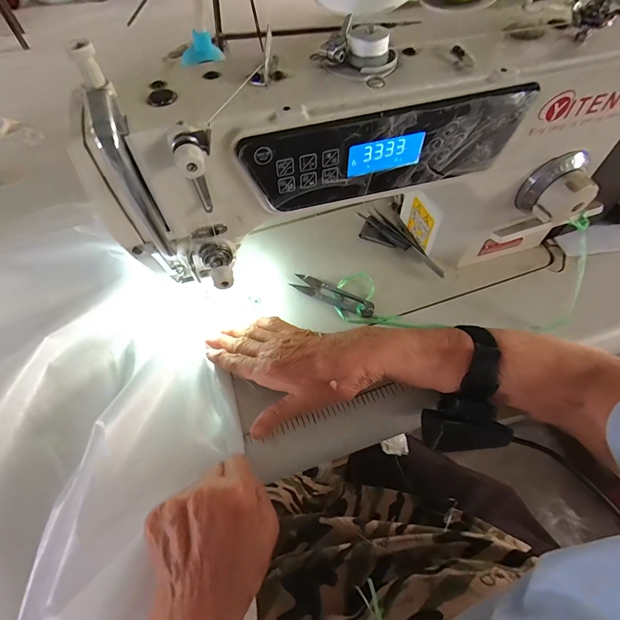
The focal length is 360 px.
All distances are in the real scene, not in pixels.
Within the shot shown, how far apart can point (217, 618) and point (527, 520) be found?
408 mm

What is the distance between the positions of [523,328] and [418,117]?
0.829 ft

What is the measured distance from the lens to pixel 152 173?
221 millimetres

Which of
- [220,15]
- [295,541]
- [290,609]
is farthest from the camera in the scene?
[220,15]

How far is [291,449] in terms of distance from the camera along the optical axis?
320mm

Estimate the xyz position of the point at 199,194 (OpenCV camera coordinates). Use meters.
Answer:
(-0.073, -0.076, 0.236)

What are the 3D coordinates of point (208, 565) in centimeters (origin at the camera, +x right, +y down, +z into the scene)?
(-6.2, 15.5, 21.4)

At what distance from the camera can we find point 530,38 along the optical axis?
25.9 cm

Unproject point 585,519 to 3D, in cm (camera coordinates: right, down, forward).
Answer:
(59.9, 45.7, 77.1)

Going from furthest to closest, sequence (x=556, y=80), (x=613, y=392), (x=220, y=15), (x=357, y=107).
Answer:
1. (x=220, y=15)
2. (x=556, y=80)
3. (x=613, y=392)
4. (x=357, y=107)

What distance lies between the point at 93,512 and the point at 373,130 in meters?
0.334

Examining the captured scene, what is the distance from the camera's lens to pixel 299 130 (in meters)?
0.220

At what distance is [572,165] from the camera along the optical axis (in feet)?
1.035

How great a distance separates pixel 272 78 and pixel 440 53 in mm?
118

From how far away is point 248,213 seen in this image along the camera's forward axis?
26.6 centimetres

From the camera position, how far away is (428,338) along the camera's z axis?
30.7 cm

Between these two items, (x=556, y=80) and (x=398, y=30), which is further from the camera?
(x=398, y=30)

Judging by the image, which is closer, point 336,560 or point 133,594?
point 133,594

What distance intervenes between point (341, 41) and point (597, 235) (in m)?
0.370

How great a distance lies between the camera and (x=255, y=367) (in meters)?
0.313

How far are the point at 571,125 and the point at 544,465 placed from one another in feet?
2.602

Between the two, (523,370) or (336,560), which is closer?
(523,370)

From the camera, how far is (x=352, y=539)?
1.395 feet
